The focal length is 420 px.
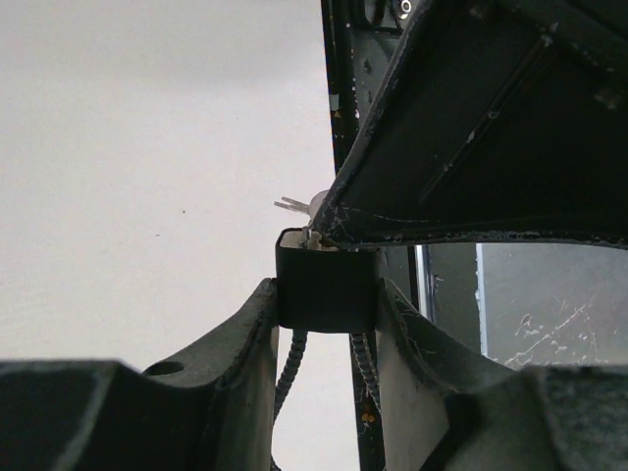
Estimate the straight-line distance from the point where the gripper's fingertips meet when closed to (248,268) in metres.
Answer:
0.167

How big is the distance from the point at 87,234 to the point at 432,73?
240 millimetres

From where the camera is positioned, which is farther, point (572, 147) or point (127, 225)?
point (127, 225)

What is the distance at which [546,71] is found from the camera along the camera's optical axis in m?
0.078

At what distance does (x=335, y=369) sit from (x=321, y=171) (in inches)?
6.36

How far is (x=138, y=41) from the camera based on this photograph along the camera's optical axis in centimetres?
26.7

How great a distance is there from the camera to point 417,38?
0.087m

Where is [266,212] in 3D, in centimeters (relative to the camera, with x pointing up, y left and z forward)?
(1.7, 3.4, 31.0)

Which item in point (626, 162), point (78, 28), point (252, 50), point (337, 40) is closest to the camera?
point (626, 162)

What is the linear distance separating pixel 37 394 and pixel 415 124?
3.46 inches

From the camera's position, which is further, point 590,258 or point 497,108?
point 590,258

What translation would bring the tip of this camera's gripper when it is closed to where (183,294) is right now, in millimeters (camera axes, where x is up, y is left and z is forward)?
(-22, 93, 140)

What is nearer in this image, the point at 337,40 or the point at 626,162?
the point at 626,162

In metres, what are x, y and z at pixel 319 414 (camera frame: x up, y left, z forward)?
(-0.146, -0.005, 0.343)

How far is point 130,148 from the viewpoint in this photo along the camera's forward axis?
269 mm

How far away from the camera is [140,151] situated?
27.2cm

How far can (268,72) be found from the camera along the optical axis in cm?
30.3

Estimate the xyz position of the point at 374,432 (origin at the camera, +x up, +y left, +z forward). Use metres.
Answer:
(-0.176, -0.054, 0.373)

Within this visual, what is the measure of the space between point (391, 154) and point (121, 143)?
0.708 ft

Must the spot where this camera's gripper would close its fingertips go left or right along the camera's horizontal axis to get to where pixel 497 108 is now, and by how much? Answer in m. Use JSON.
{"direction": "right", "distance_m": 0.032}

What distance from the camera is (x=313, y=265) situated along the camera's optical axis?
131 millimetres

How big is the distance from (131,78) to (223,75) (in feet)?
0.188

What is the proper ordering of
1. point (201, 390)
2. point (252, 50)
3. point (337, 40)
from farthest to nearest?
point (337, 40) > point (252, 50) > point (201, 390)

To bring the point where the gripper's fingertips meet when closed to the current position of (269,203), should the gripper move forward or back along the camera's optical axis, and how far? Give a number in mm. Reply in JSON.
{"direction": "forward", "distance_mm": 162}

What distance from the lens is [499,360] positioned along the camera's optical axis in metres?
0.424

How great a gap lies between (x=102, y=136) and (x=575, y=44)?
0.854 ft

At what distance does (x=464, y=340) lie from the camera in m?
0.398
